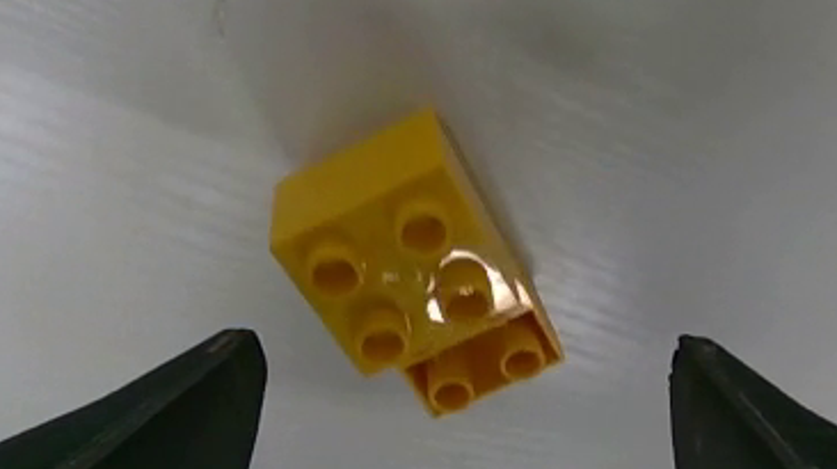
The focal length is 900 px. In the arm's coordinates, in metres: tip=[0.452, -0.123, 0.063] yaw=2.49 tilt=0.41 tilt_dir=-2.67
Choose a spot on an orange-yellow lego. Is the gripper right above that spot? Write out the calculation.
Orange-yellow lego: pixel (412, 268)
Spot straight below the gripper: (446, 335)
Error right in the picture: about -0.005 m
Error up in the picture: about 0.014 m
Picture right, in the arm's axes = (cos(yaw), sin(yaw)) = (cos(2.49), sin(2.49)) = (-0.795, 0.606)
Picture up, in the arm's axes = (-sin(yaw), cos(yaw)) = (-0.606, -0.795)
Move = error right * picture right + error up * picture up = -0.005 * (-0.795, 0.606) + 0.014 * (-0.606, -0.795) = (-0.005, -0.014) m
Goal = tip + move = (0.452, -0.123) + (-0.005, -0.014) = (0.447, -0.137) m
Length of the move = sqrt((-0.005)^2 + (-0.014)^2) = 0.015 m
Lined up (within 0.02 m)? 0.015 < 0.02, so yes
